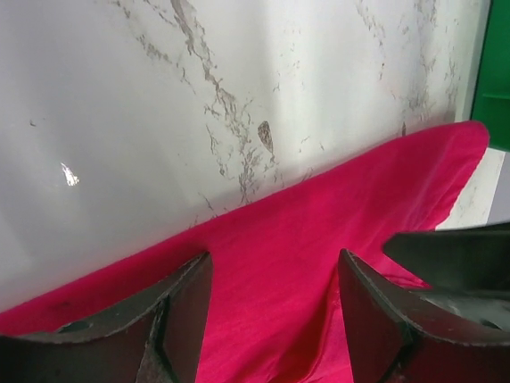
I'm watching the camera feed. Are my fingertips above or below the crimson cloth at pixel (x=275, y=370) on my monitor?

Above.

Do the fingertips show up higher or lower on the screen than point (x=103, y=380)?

Higher.

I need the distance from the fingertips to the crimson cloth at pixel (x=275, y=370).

9.2 cm.

